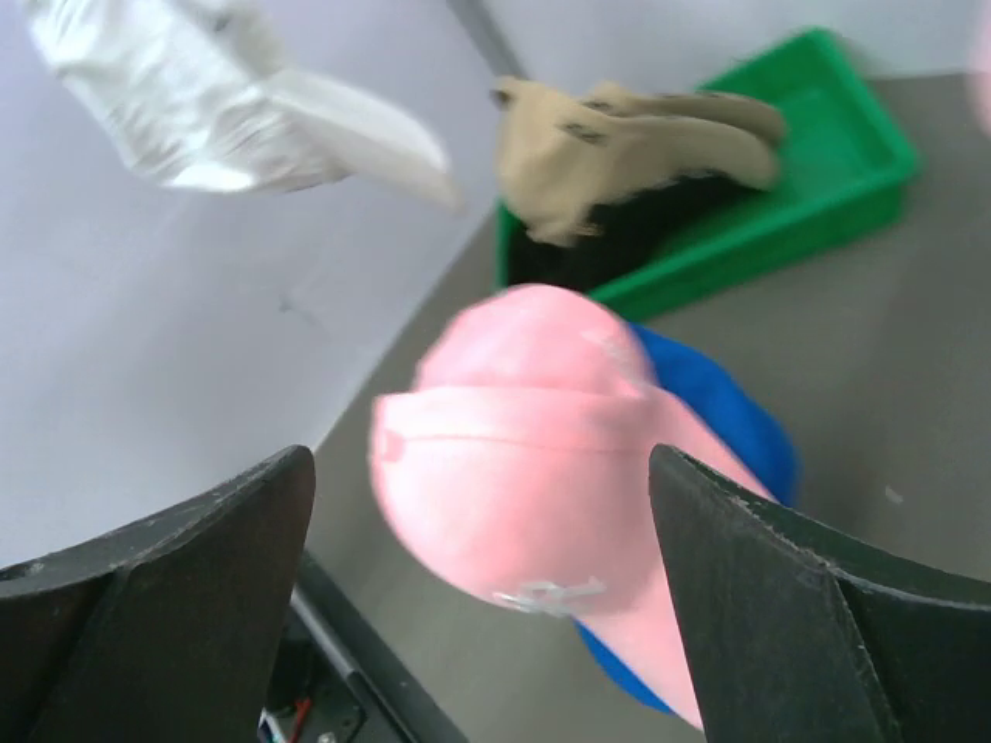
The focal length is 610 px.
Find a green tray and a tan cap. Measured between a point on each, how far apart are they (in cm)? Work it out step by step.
Green tray: at (847, 158), depth ~ 54.5 cm
Tan cap: at (740, 112), depth ~ 49.6 cm
Gap across the image ~ 11.9 cm
Depth gap = 54.5 - 49.6 = 4.9 cm
Straight-line distance = sqrt(gap across the image**2 + depth gap**2) = sqrt(11.9**2 + 4.9**2) = 12.9 cm
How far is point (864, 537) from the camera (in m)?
0.380
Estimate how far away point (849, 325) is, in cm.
46.2
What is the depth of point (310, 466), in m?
0.148
